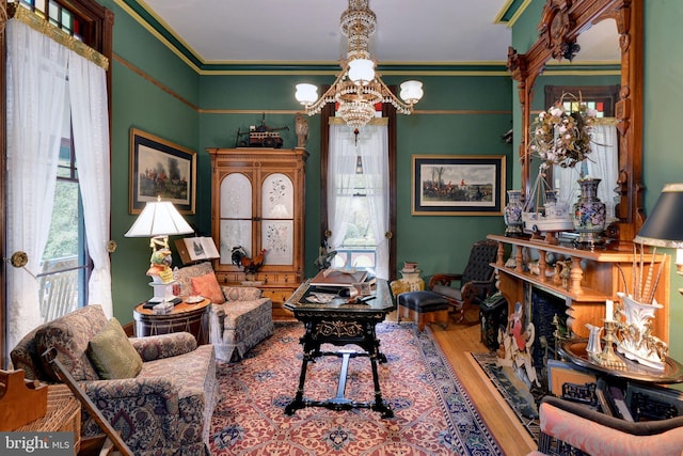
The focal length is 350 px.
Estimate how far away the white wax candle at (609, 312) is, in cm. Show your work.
Edge pixels: (609, 299), (609, 322)
Physical size ≈ 12.8 cm
Apparent size = 322 - 299 = 23 px
Distance = focal length · physical size / apparent size = 350 · 12.8 / 23 = 194.8 cm
